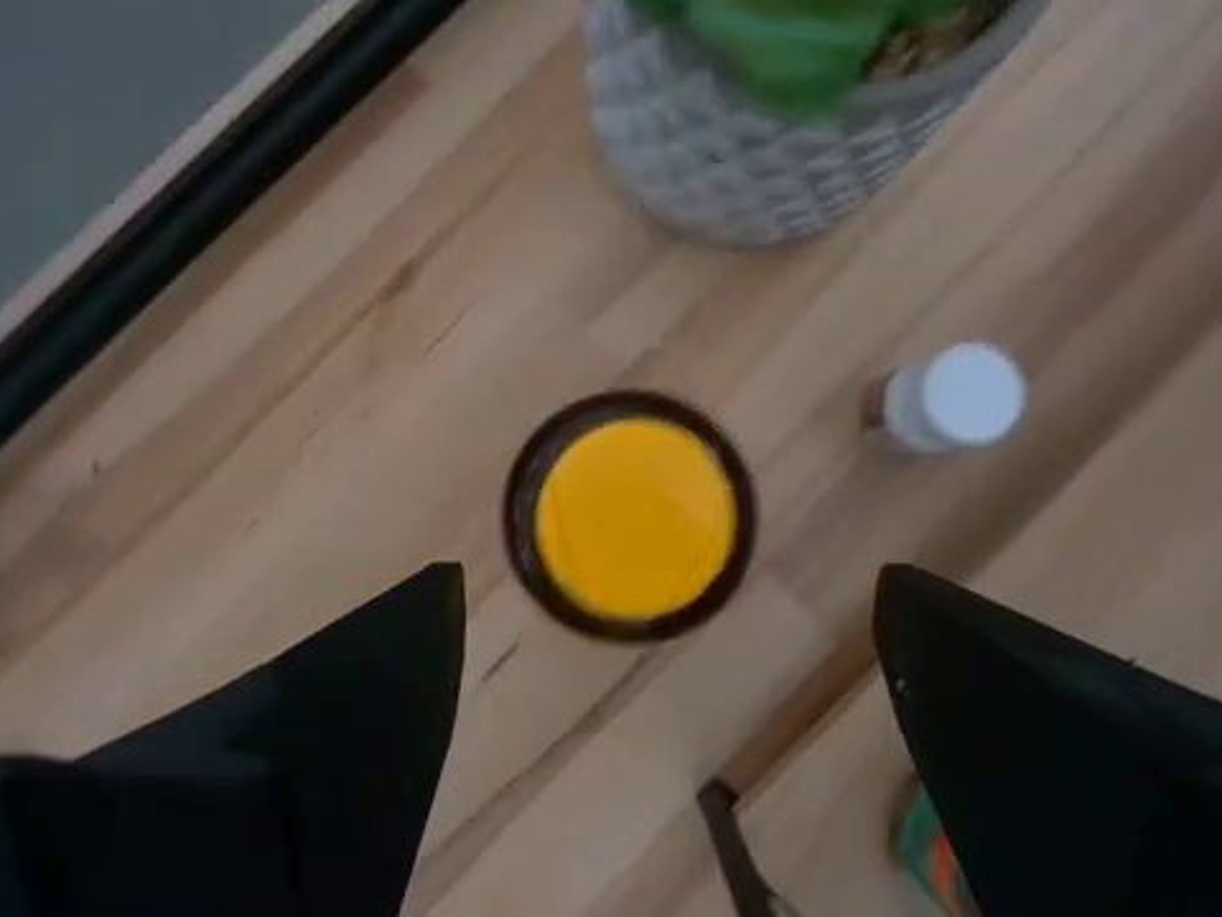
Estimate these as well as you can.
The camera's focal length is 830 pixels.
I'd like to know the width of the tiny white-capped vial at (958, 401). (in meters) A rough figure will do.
About 0.03 meters.

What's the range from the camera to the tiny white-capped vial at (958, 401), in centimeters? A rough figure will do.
About 27 centimeters.

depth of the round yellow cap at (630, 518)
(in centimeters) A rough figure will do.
About 19 centimeters.

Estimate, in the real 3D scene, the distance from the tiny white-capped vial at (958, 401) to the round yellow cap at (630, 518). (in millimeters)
About 134 millimeters.

